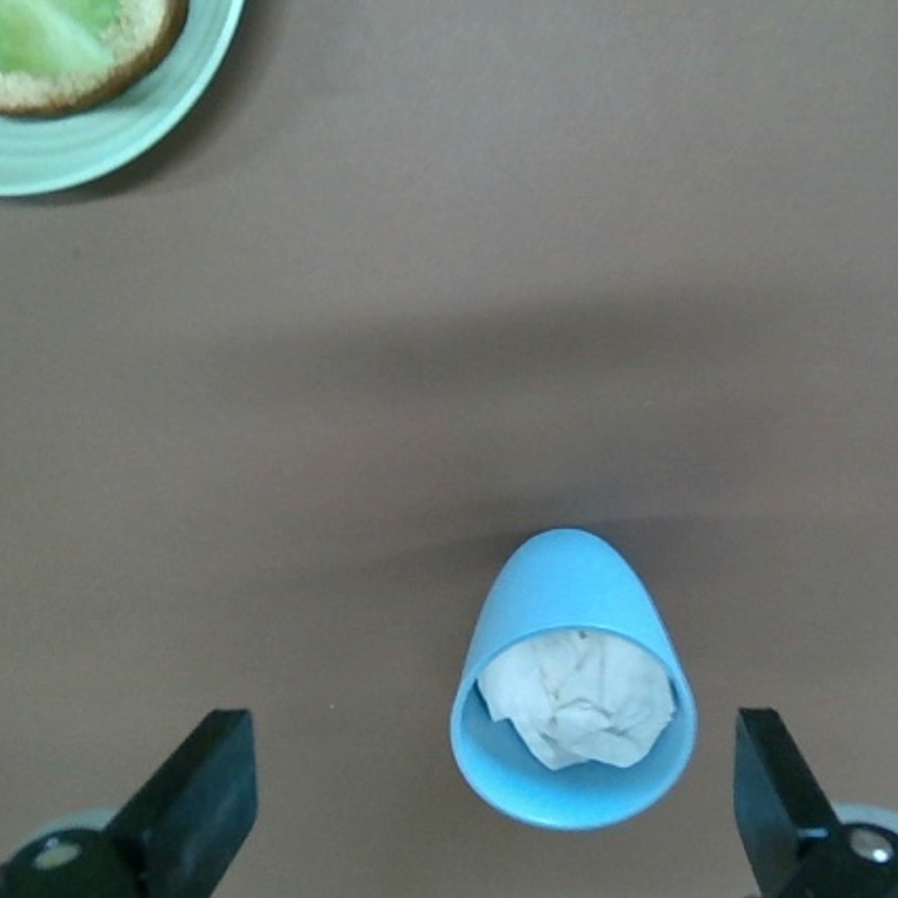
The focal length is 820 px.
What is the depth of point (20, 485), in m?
0.343
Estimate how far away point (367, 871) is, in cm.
40.1
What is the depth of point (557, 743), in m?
0.301
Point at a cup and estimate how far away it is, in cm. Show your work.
Position in the image: (568, 582)
Opposite edges: (544, 828), (620, 558)
Size in the image = √((620 − 544)² + (828 − 558)²) = 280 px
Actual size ≈ 9.9 cm
Depth = focal length × actual size / size in the image = 820 × 9.9 / 280 = 29.0 cm
